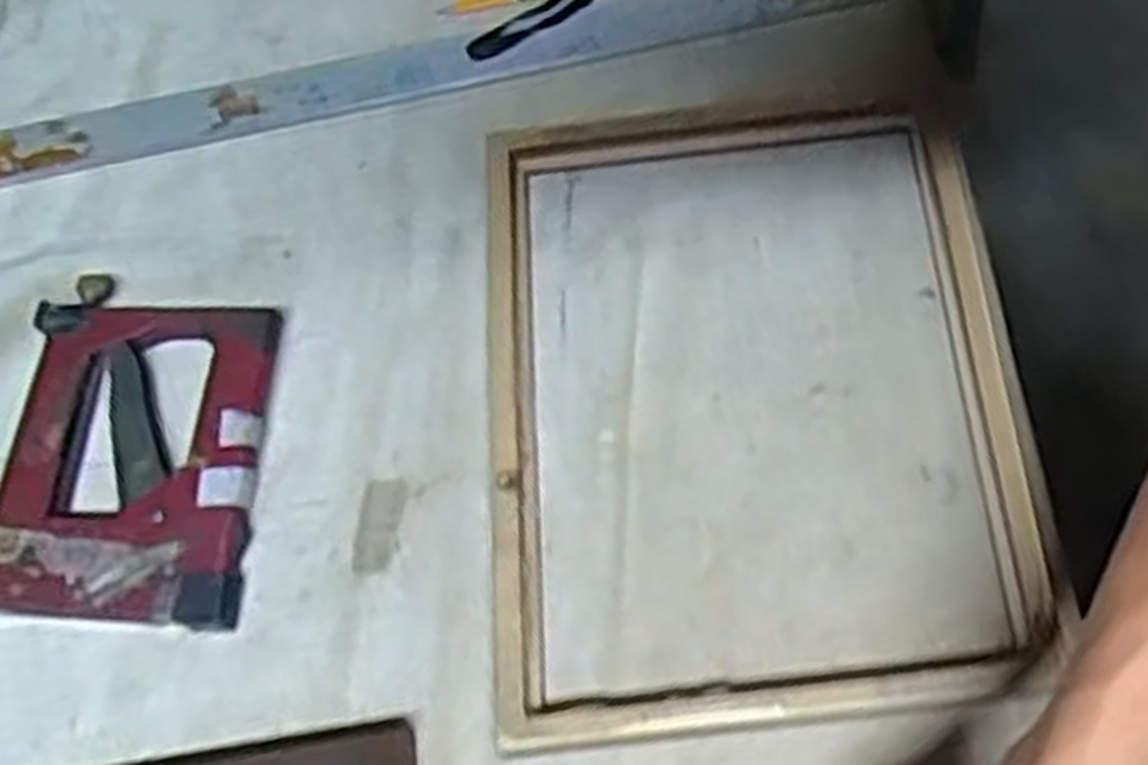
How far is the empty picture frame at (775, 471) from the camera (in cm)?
62.4
